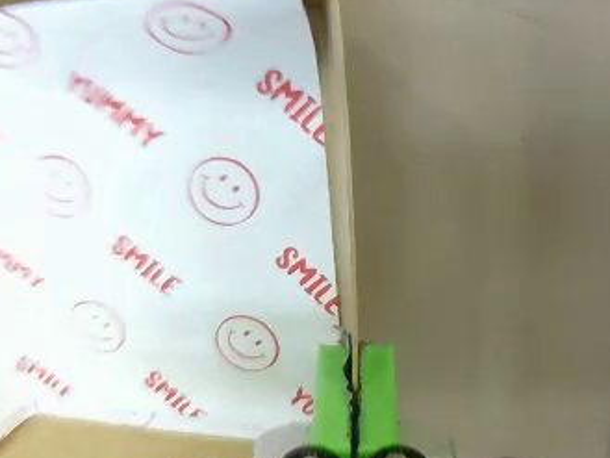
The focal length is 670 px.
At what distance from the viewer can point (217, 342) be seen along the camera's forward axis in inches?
6.64

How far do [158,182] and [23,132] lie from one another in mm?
37

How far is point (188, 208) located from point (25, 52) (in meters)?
0.05

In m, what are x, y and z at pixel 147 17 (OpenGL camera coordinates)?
(-0.033, 0.043, -0.132)

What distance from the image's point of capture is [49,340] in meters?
0.18

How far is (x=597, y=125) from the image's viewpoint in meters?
0.15

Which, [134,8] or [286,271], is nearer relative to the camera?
[134,8]

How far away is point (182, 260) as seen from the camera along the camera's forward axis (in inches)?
6.25

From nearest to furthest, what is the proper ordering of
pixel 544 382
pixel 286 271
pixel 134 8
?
pixel 134 8 → pixel 286 271 → pixel 544 382

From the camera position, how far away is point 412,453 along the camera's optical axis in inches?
4.07

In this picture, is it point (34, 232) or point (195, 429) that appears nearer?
point (34, 232)

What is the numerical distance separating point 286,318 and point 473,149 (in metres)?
0.06

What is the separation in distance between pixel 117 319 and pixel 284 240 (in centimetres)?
5.5

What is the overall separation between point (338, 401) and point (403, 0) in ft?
0.29

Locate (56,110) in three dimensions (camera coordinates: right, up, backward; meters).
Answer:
(-0.058, 0.027, -0.147)

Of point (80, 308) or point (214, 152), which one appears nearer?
point (214, 152)

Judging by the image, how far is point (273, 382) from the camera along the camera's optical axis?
0.17 meters

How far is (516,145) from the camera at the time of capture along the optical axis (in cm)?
15.3

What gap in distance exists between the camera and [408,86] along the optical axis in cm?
15.2

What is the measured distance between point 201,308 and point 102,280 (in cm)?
2.7

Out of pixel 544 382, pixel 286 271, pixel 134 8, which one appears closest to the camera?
pixel 134 8

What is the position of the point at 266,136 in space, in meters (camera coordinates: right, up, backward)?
(-0.008, 0.019, -0.139)

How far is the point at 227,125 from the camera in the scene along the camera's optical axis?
14.0 cm
